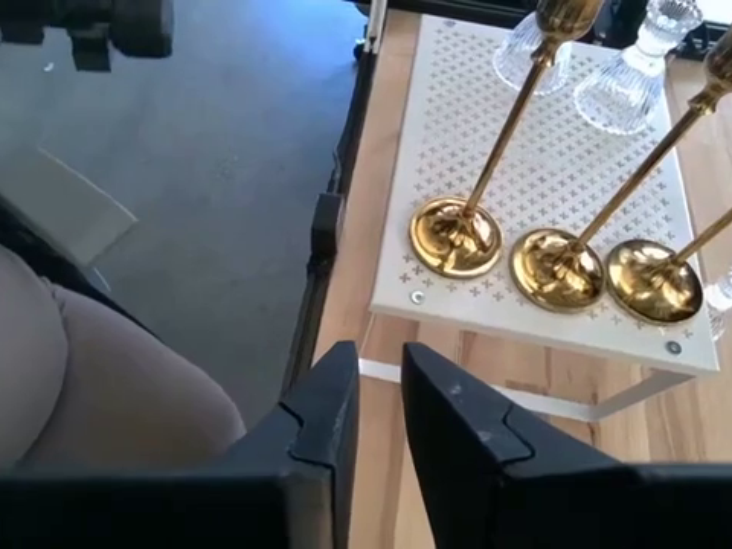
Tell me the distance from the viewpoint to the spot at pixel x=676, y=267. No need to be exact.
33 cm
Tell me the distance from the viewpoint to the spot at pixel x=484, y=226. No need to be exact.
36 cm
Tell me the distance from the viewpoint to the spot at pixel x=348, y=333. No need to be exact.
48 cm
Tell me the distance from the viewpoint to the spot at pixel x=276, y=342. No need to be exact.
132 cm
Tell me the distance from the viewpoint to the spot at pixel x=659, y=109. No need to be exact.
45 cm
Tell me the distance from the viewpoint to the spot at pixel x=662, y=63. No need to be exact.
40 cm
